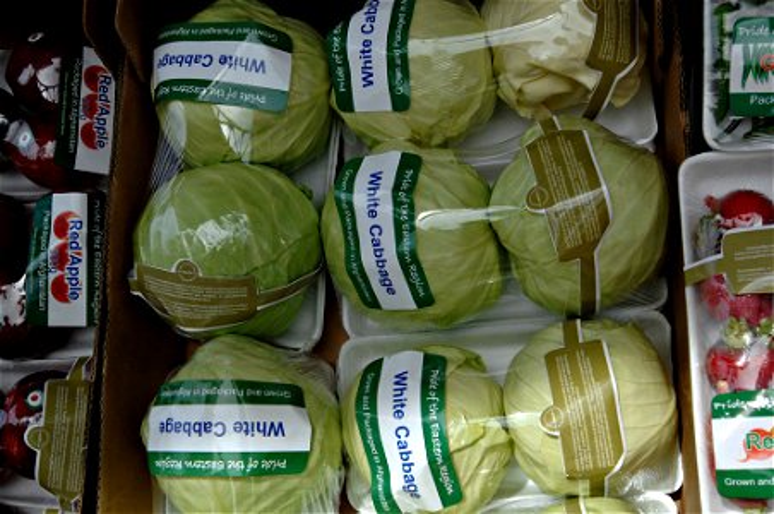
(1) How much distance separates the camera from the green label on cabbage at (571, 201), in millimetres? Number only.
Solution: 1168
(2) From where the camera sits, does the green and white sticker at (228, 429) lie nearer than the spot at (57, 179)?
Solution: yes
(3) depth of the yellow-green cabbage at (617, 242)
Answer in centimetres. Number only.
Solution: 116.9
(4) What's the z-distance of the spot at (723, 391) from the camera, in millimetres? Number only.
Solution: 1142
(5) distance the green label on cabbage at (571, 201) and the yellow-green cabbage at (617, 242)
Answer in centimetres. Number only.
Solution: 5.3
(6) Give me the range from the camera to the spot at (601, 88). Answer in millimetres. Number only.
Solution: 1241
